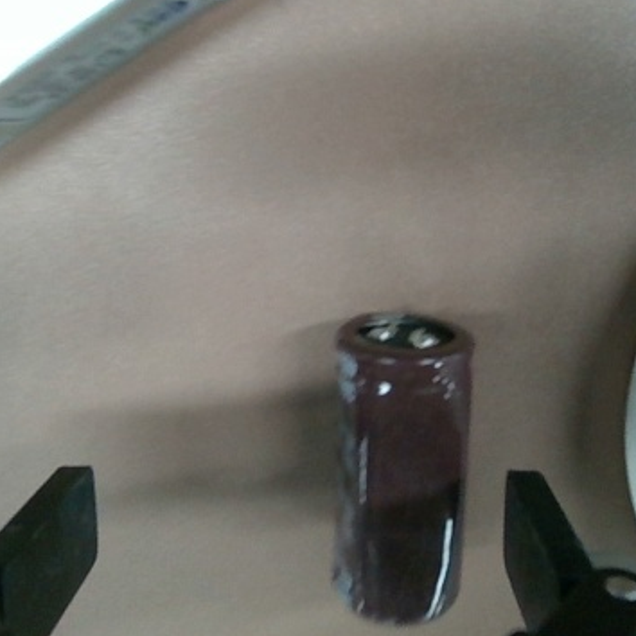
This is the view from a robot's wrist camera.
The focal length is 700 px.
Give the up/down error between the gripper's forward axis and the capacitor near x=403, y=498, measured in the wrist camera view. (Unit: cm) Leave out the unit. Count down as positive.
=> -1.0
How far left/right must the TCP travel to sit in line with the capacitor near x=403, y=498 (cm)? Leave out the unit. Positive means left.
=> -2.3
